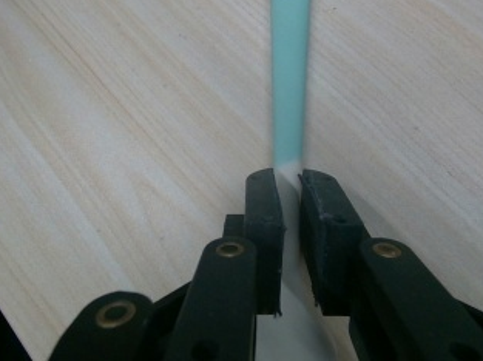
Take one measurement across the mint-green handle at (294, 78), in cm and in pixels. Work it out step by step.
True size ≈ 1.2 cm
Opposite edges: (272, 78), (306, 78)
Size in the image = 306 − 272 = 34 px
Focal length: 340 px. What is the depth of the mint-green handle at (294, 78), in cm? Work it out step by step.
Depth = focal length × true size / size in the image = 340 × 1.2 / 34 = 12.0 cm
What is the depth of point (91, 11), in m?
0.14
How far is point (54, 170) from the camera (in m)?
0.12
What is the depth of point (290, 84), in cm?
12.0
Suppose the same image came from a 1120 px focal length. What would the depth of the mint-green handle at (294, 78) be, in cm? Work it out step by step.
Depth = focal length × true size / size in the image = 1120 × 1.2 / 34 = 39.5 cm
